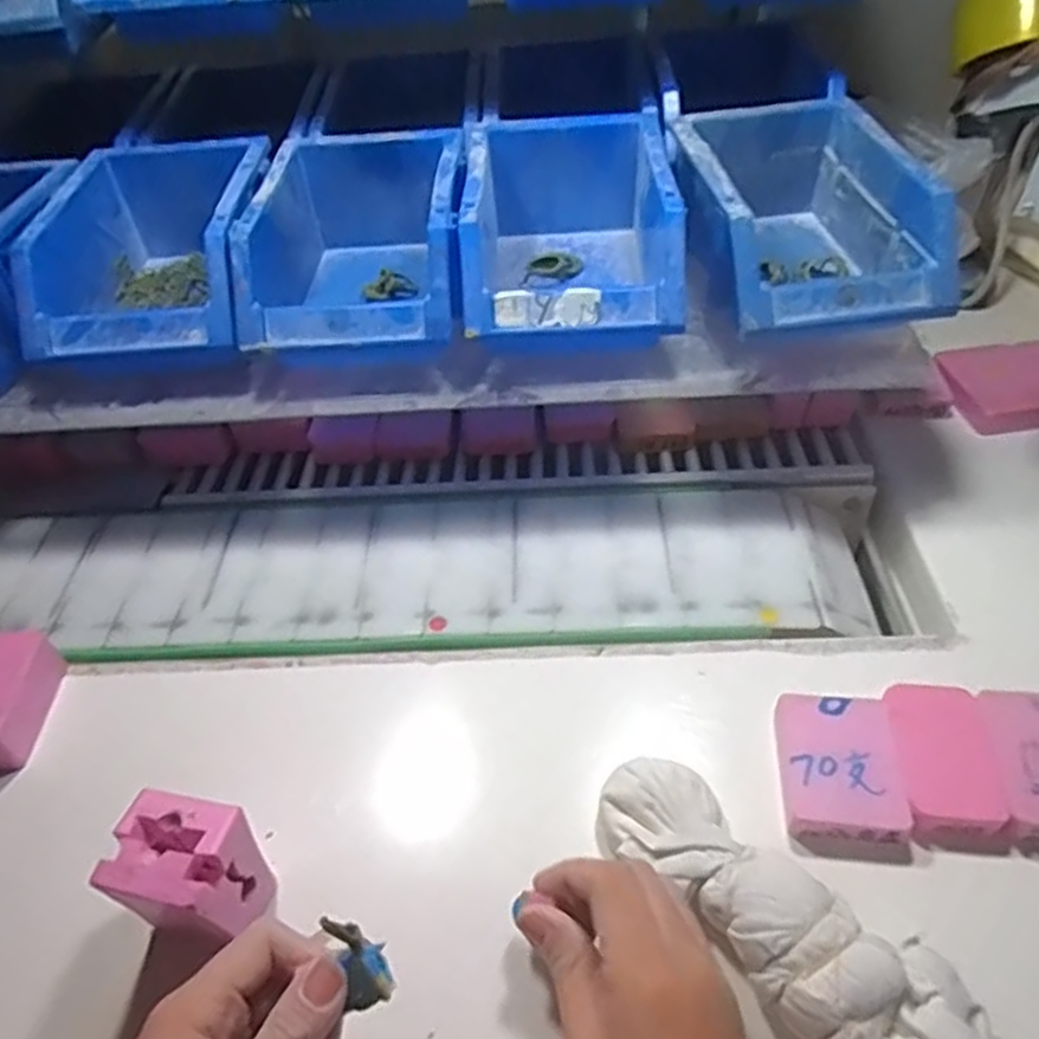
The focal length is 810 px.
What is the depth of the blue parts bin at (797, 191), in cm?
49.2
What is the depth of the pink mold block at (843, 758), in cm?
39.9
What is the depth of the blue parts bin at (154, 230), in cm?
52.0
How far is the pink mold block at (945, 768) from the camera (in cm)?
40.2
